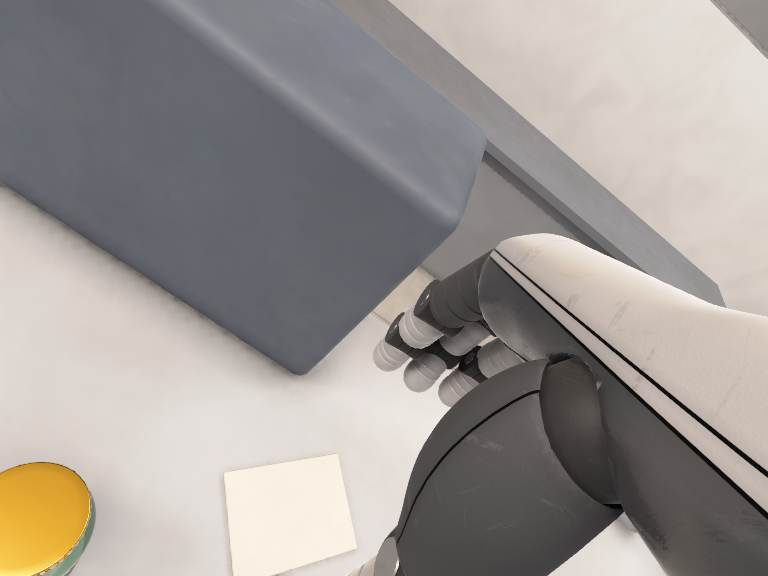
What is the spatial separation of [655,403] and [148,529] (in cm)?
42.8

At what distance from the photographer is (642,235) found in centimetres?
213.8

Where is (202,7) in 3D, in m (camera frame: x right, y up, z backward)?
(-0.120, 0.185, -0.297)

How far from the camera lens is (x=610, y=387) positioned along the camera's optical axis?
3.48 inches

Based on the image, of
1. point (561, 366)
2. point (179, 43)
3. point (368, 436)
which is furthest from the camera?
point (368, 436)

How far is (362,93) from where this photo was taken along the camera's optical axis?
351mm

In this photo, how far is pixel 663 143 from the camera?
102.95 inches

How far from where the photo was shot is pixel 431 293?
22.2 cm

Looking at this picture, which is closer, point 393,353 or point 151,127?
point 393,353

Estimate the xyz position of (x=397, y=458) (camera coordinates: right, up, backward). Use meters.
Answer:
(0.016, -0.206, -0.545)

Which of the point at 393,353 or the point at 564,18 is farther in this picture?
the point at 564,18

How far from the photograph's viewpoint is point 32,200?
45.8 cm

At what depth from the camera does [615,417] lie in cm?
8.4

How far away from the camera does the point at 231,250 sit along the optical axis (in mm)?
417

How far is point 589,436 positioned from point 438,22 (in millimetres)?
2930

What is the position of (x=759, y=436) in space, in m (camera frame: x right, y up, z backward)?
(0.055, -0.022, -0.066)

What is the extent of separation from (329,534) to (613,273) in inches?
17.20

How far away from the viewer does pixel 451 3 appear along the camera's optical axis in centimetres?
248.8

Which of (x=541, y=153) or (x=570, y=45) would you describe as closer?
(x=541, y=153)

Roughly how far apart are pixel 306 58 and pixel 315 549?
0.437m

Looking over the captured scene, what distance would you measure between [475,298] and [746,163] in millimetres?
3191

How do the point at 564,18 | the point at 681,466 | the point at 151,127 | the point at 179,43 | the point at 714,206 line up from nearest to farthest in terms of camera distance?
the point at 681,466, the point at 179,43, the point at 151,127, the point at 564,18, the point at 714,206

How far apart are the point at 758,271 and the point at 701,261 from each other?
33.5 cm
